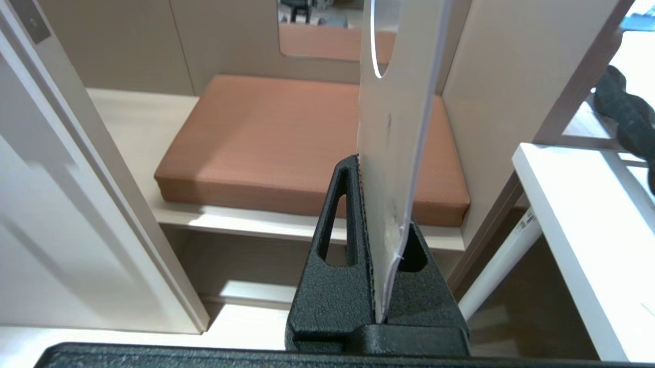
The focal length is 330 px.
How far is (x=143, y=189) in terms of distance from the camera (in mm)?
792

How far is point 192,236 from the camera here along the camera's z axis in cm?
110.6

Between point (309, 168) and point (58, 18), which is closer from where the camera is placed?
point (309, 168)

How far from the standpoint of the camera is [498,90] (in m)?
0.625

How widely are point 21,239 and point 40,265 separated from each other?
100mm

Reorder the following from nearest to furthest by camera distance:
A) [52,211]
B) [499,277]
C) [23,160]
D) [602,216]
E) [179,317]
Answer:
[602,216]
[23,160]
[52,211]
[499,277]
[179,317]

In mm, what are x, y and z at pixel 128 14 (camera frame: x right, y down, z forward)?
(-547, -464, 901)

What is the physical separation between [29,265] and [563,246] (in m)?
0.976

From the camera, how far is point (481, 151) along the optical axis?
0.680 m

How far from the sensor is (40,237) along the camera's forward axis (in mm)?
626

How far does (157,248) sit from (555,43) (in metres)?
0.765

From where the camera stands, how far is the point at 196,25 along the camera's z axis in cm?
90.8

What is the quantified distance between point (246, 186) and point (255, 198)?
0.124 ft

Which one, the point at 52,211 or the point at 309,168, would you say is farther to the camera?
the point at 309,168

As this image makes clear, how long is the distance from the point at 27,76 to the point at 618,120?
78.8 cm

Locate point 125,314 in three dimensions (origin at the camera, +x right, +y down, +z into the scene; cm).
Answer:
(-54.1, 34.7, 87.7)

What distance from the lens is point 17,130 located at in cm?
43.6

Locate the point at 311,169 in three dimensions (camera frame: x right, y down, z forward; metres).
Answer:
(-0.038, -0.033, 0.733)

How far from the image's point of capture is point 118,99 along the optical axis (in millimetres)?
1049

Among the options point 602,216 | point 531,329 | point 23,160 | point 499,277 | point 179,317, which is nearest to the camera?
point 602,216

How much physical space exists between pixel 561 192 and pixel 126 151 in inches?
38.15

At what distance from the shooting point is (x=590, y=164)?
0.480 metres

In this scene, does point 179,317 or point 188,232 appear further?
point 188,232
